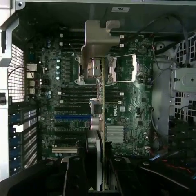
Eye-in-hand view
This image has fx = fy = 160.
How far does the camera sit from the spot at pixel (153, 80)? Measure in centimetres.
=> Roughly 41.9 cm.
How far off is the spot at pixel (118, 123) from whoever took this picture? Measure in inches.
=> 16.1 in from the camera.
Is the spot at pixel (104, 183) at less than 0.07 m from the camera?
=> no
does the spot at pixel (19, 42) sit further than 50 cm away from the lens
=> no
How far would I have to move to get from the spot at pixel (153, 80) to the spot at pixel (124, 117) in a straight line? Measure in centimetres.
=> About 12.0 cm.
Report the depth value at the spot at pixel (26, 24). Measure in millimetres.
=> Around 289 mm.
